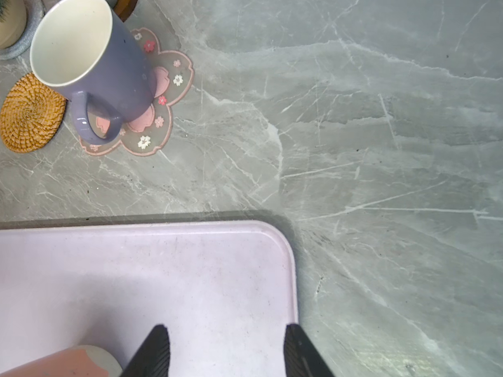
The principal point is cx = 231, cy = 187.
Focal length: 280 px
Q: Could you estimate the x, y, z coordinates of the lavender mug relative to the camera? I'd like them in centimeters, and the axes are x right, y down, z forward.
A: (-15.0, -13.8, 27.4)
